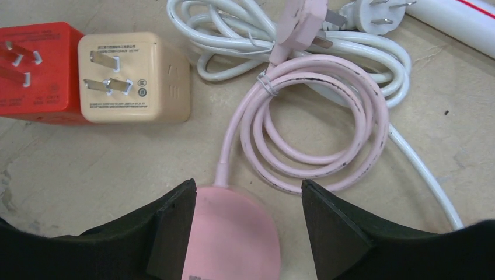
### the beige cube adapter at column 133, row 76, width
(A) 7.5 cm (B) 72.3 cm (C) 15.9 cm (D) 33.9 cm
A

### In this image, which is closer: the round pink socket hub at column 233, row 239 or the pink plug at column 300, row 20?
(A) the round pink socket hub (B) the pink plug
B

